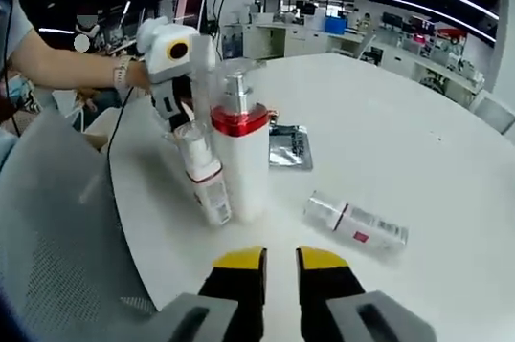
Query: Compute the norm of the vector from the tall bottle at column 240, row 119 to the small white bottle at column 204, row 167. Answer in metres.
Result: 0.049
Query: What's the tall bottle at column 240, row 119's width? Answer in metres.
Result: 0.044
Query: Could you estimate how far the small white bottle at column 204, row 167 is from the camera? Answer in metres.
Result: 0.153
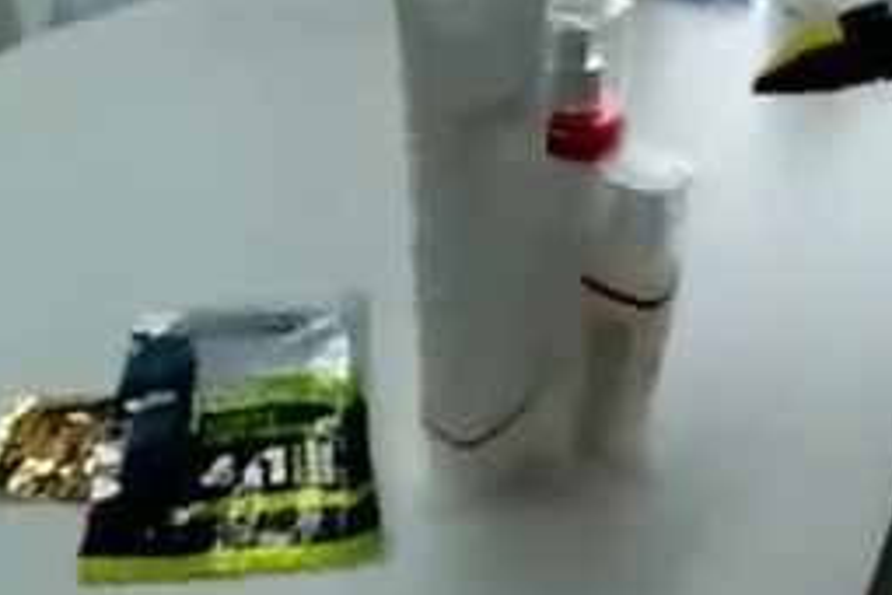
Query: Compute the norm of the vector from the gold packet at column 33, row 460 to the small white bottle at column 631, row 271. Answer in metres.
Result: 0.253
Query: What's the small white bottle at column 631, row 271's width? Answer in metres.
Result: 0.029
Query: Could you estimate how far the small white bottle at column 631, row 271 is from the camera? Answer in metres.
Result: 0.220
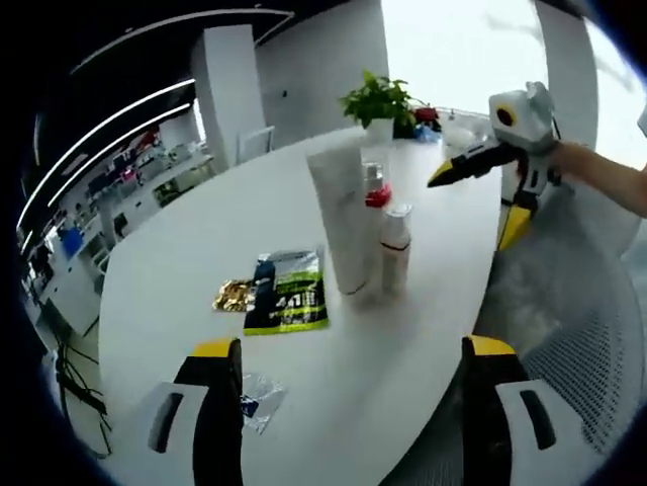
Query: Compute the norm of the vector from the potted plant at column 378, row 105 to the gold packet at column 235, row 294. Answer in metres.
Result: 0.931
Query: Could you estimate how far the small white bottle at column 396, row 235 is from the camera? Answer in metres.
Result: 0.209
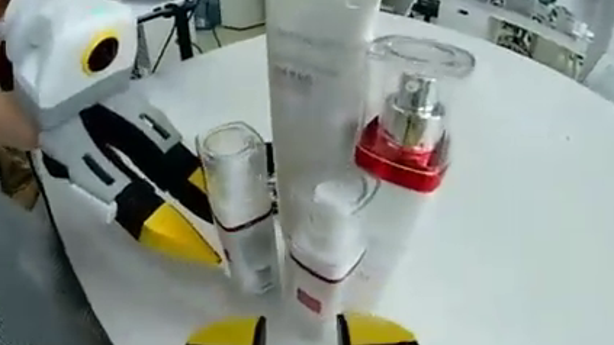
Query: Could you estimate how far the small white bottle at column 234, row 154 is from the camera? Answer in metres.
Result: 0.131
